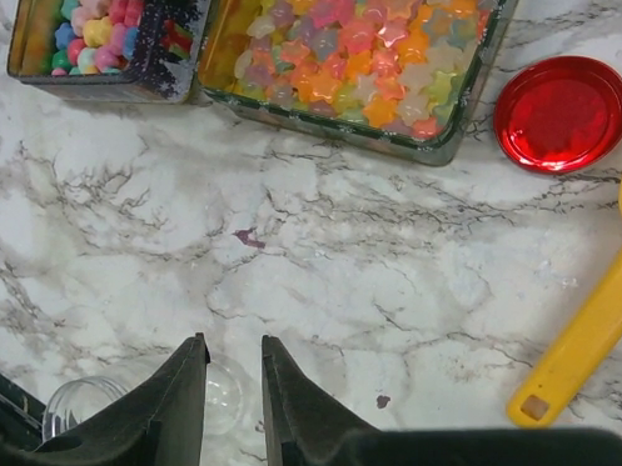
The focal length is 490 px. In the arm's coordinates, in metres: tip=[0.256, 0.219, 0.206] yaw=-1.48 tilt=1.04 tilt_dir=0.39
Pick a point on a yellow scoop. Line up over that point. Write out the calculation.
Yellow scoop: pixel (618, 299)
Where the gripper would land: (375, 338)
Offset right in the image ≈ 0.125 m
Offset up in the image ≈ 0.019 m
Image right, in the arm's axes = (cos(yaw), sin(yaw)) = (cos(-1.48), sin(-1.48)) = (0.091, -0.996)
Image up, in the arm's axes = (-sin(yaw), cos(yaw)) = (0.996, 0.091)
Move = offset right × image right + offset up × image up = 0.125 × (0.091, -0.996) + 0.019 × (0.996, 0.091) = (0.030, -0.123) m
Goal = tip + move = (0.256, 0.219) + (0.030, -0.123) = (0.286, 0.096) m
Distance to move = √(0.030² + (-0.123)²) = 0.127 m
Lined up before moving (within 0.02 m)? 0.127 ≥ 0.02, so no
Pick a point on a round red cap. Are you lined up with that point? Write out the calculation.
Round red cap: pixel (563, 111)
Where the gripper would land: (375, 338)
Offset right in the image ≈ 0.113 m
Offset up in the image ≈ 0.126 m
Image right, in the arm's axes = (cos(yaw), sin(yaw)) = (cos(-1.48), sin(-1.48)) = (0.091, -0.996)
Image up, in the arm's axes = (-sin(yaw), cos(yaw)) = (0.996, 0.091)
Move = offset right × image right + offset up × image up = 0.113 × (0.091, -0.996) + 0.126 × (0.996, 0.091) = (0.136, -0.101) m
Goal = tip + move = (0.256, 0.219) + (0.136, -0.101) = (0.392, 0.118) m
Distance to move = √(0.136² + (-0.101)²) = 0.169 m
Lined up (within 0.02 m)? 0.169 ≥ 0.02, so no
